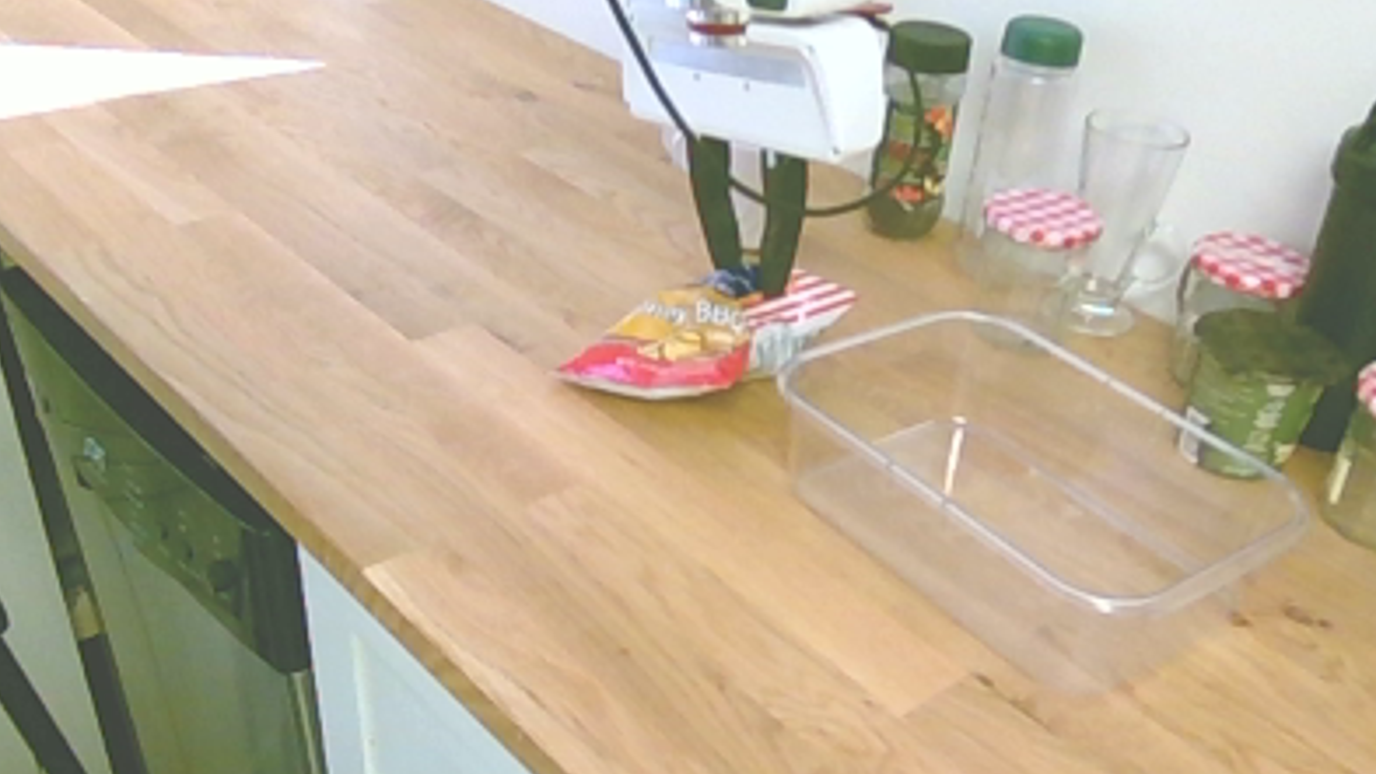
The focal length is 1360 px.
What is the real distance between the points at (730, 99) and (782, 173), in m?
0.054
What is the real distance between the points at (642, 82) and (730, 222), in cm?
10.3
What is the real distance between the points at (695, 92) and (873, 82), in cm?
12.7
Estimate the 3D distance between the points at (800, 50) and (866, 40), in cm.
3.7
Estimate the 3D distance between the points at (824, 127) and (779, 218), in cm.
8.1
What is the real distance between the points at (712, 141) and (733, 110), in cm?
4.5
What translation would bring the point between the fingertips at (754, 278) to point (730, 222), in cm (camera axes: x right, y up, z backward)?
-1.6, 3.7, 0.0
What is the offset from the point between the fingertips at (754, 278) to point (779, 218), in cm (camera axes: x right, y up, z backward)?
1.5, 2.4, 5.9
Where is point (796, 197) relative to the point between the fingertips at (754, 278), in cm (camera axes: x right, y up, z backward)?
2.6, 3.7, 5.8
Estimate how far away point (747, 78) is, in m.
0.794
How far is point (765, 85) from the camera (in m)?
0.785
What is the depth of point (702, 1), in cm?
76.4
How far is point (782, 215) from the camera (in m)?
0.831
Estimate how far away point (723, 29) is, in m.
0.780
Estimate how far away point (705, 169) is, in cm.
86.5
